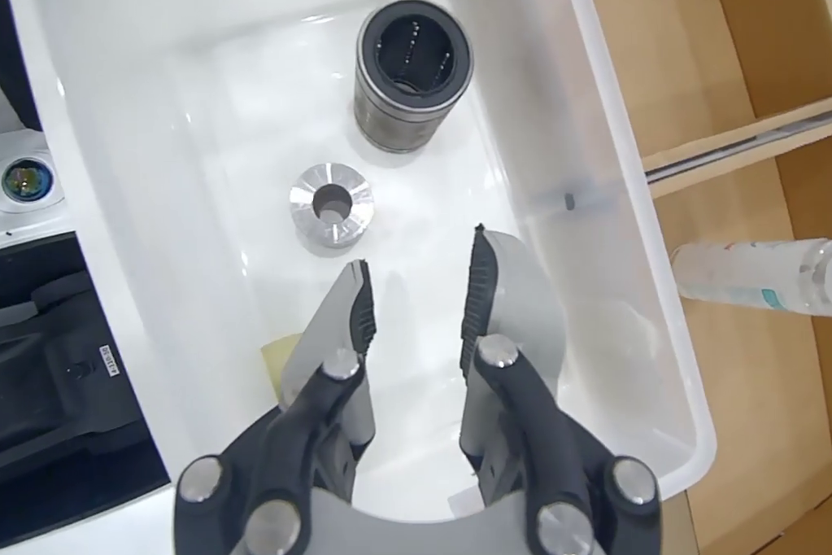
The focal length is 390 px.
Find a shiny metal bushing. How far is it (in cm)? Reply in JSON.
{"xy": [332, 199], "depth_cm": 18.9}
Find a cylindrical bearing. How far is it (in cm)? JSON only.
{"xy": [415, 63], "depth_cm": 19.5}
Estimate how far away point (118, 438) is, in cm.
50.9
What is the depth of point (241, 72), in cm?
22.0
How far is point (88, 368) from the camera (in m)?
0.486
